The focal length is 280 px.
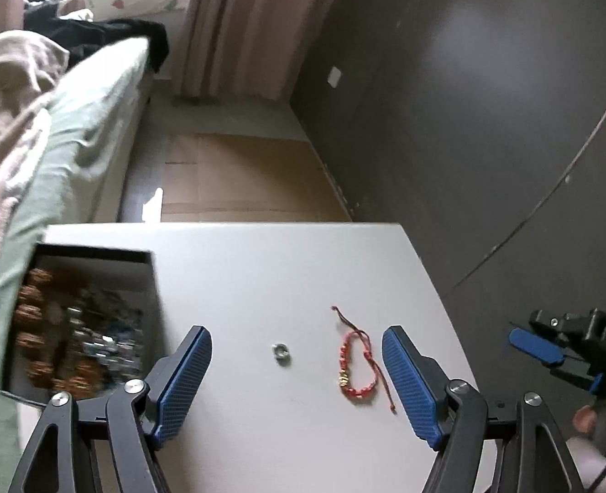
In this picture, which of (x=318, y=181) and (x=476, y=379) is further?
(x=318, y=181)

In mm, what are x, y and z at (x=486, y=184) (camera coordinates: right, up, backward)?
(432, 148, -548)

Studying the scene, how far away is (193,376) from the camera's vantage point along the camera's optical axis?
89 mm

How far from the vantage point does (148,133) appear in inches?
39.97

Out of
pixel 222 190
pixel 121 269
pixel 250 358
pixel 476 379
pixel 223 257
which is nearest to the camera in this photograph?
pixel 121 269

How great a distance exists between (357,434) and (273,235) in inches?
8.17

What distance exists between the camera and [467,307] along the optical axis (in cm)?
60.2

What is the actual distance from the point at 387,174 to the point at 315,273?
69.4cm

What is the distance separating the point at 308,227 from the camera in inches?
12.45

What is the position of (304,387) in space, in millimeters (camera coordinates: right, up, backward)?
(2, -112, -205)

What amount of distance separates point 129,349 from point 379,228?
0.309 m

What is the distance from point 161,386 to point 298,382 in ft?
0.511

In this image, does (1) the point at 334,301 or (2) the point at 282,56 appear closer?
(1) the point at 334,301

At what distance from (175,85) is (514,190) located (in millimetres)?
1486

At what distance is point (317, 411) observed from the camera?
194mm

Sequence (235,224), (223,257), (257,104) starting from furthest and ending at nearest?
(257,104) > (235,224) > (223,257)

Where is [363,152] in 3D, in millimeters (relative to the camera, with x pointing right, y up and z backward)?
(222, 342, -975)

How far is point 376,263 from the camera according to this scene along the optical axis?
1.028ft

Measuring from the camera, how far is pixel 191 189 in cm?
90.1

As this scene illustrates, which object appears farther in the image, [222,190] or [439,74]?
[222,190]

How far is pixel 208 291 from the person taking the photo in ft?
0.756

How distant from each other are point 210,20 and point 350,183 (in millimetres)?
1004

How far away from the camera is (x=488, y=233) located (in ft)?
1.811
